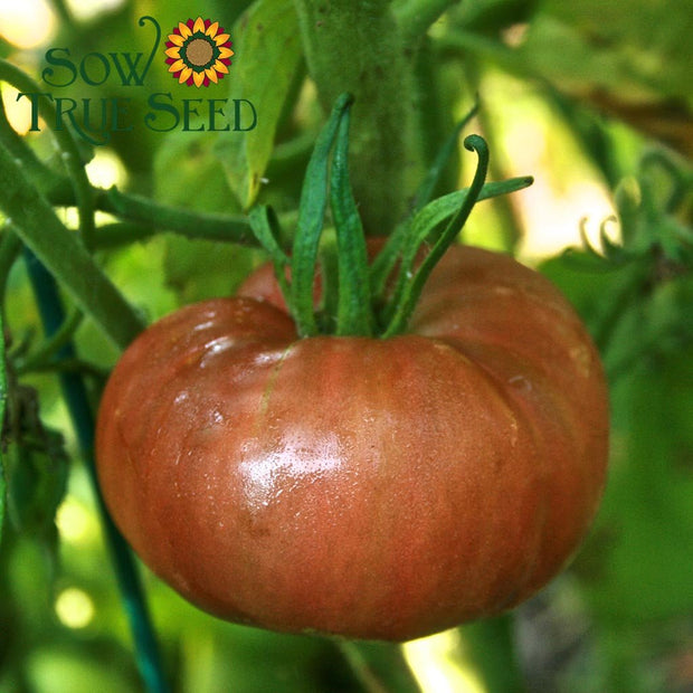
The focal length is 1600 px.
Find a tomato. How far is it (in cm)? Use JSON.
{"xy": [360, 456], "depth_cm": 29.3}
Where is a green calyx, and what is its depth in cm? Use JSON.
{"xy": [348, 248], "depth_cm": 30.9}
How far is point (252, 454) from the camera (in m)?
0.298
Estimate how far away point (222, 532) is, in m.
0.301
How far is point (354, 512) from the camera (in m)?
0.294
